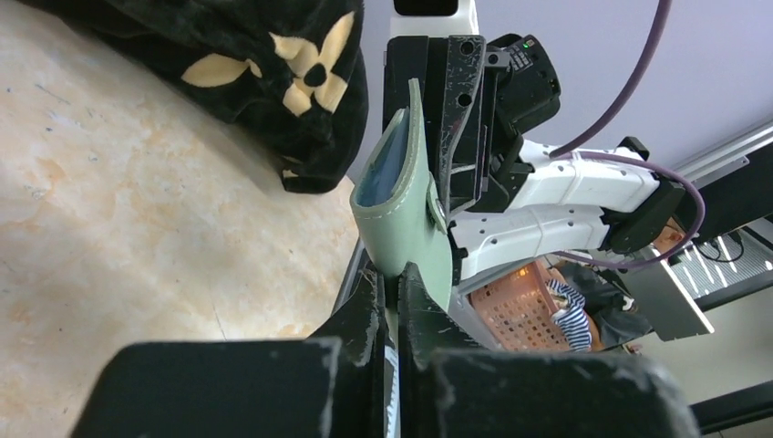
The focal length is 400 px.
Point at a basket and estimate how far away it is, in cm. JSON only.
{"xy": [513, 305], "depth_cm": 88.5}
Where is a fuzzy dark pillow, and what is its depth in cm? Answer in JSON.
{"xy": [262, 58], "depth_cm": 38.9}
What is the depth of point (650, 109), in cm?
68.2
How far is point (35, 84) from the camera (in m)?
0.310
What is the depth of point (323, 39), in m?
0.437
